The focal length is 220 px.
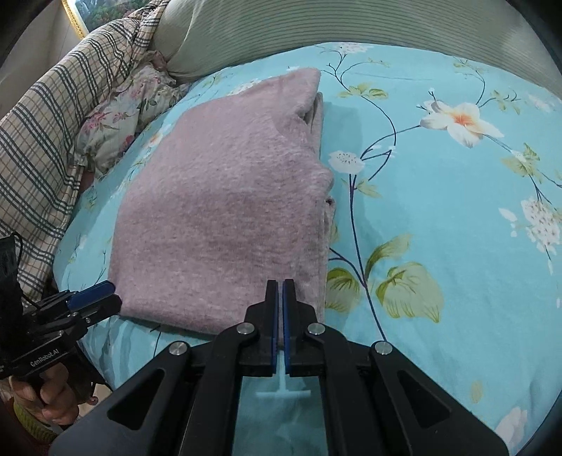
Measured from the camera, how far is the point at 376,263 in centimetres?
12.7

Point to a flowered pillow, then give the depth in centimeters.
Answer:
(119, 116), 42.4 centimeters

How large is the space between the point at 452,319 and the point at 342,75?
1.164ft

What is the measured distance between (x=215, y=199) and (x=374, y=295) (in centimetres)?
11.6

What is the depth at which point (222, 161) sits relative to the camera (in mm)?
154

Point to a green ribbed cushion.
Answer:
(316,21)

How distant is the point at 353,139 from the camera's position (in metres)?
0.198

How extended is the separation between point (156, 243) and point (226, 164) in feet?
0.262

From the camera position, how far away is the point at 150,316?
0.131 metres

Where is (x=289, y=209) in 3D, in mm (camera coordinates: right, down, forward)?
(6, -13, 122)

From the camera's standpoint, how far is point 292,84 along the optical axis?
202 millimetres

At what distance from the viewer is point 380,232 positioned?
0.450 ft

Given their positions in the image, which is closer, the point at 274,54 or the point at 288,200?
the point at 288,200

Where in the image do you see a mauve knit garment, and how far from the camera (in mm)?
(228, 210), 133 mm

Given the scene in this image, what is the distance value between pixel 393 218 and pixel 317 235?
0.204 feet

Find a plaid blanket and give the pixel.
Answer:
[42, 140]

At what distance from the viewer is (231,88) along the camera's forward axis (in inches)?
14.59

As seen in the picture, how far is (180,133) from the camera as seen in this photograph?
22.9 centimetres

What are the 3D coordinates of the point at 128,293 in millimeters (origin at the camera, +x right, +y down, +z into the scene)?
(-125, 51, 143)

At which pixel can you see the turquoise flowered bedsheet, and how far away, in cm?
(438, 228), 12.0 cm

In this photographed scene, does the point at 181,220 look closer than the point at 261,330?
No

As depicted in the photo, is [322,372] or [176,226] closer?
[322,372]
